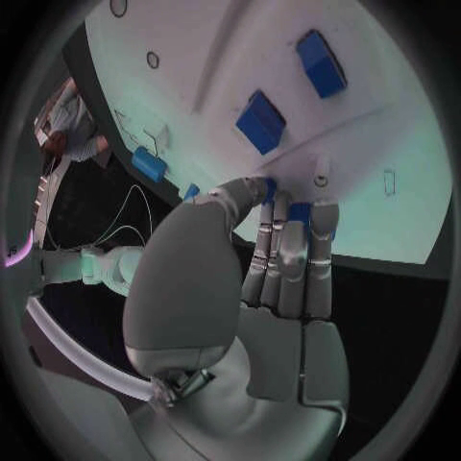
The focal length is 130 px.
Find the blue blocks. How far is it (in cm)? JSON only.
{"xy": [261, 122], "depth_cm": 5.2}
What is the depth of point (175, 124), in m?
0.11
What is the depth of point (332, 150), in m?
0.06
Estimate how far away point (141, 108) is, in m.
0.09
